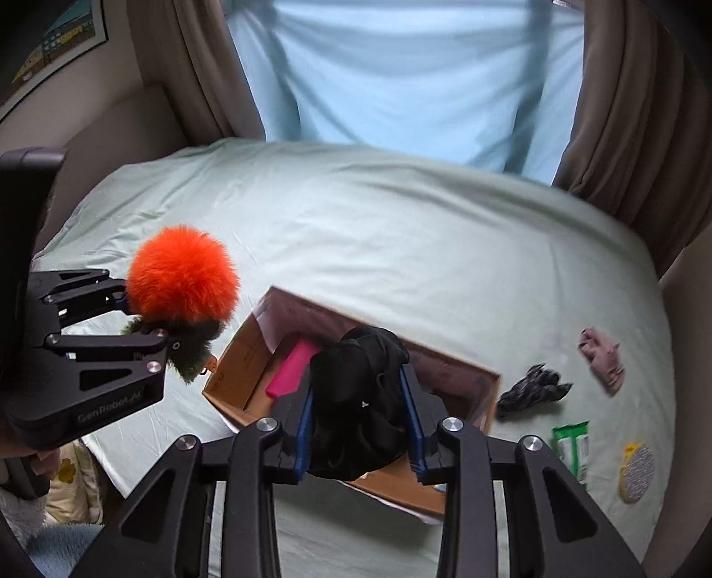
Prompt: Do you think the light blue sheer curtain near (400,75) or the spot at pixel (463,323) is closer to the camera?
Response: spot at pixel (463,323)

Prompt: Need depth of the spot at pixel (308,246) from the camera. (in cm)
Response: 52.2

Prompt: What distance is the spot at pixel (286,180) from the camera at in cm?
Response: 67.4

